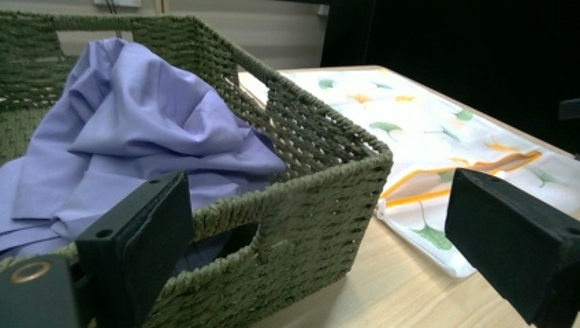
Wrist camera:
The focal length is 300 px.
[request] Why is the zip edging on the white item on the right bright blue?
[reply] It's orange, not blue.
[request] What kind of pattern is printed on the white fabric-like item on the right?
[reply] It has scattered fan-shaped leaves in green and yellow-orange on a white background.
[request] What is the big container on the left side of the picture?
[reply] A woven basket
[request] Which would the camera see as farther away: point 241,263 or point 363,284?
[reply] Looks like point 363,284.
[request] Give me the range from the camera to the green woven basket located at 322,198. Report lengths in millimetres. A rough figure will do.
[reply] About 160 millimetres.
